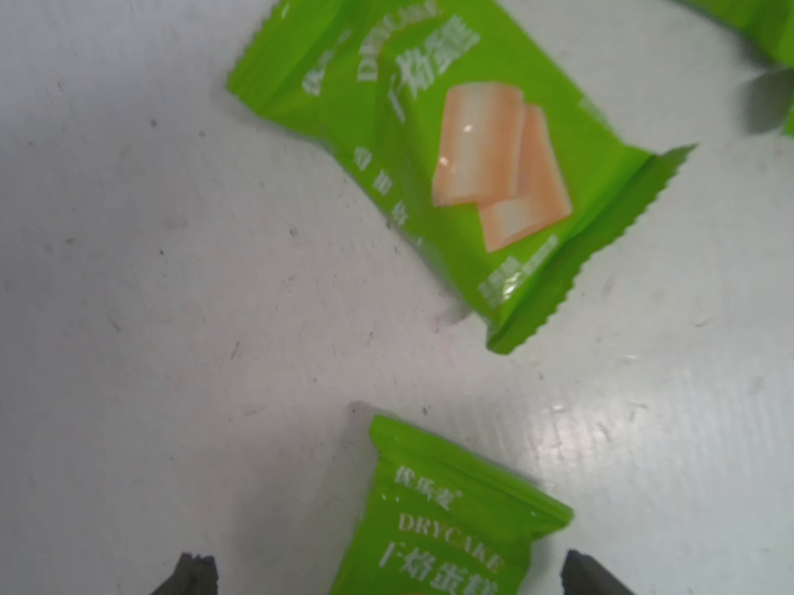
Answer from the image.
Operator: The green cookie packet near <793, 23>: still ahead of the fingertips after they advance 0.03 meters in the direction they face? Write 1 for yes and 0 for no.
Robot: 1
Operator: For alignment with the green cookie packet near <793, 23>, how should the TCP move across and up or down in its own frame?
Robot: right: 9.6 centimeters, up: 11.1 centimeters
